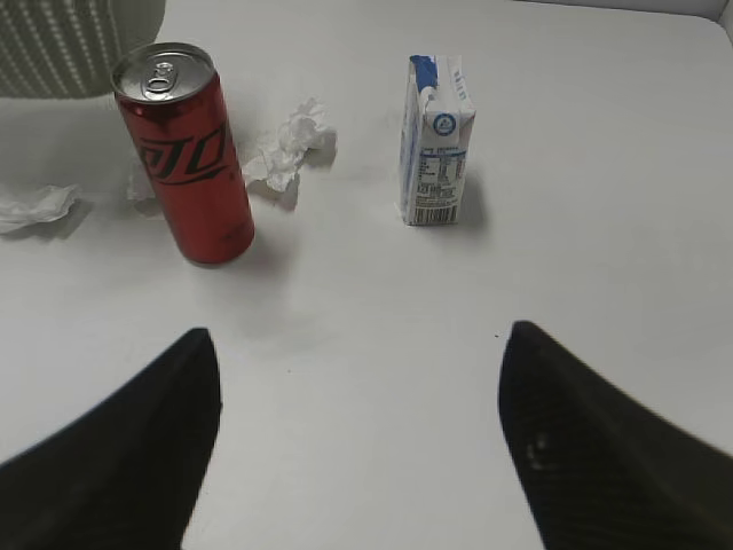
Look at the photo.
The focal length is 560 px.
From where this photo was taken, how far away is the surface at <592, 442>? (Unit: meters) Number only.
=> 0.080
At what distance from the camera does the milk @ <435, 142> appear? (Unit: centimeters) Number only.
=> 35.4
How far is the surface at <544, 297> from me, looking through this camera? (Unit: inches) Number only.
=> 15.0
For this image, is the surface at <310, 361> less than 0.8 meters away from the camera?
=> Yes.
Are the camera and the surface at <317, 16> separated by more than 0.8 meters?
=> No.
